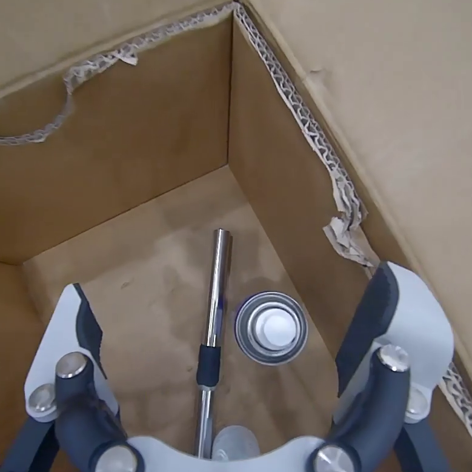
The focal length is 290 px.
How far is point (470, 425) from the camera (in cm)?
11.6
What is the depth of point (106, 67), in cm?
13.1
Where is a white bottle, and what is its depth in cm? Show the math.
Position in the image: (235, 442)
Edge pixels: (212, 444), (257, 441)
Size in the image = √((257 − 212)² + (444 − 441)²) = 45 px
Physical size ≈ 3.7 cm
Distance from the camera = focal length × physical size ÷ size in the image = 290 × 3.7 ÷ 45 = 23.8 cm
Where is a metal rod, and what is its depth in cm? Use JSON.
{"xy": [214, 299], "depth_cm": 24.9}
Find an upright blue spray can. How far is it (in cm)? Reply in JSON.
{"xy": [272, 326], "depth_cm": 16.6}
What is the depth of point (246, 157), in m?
0.219
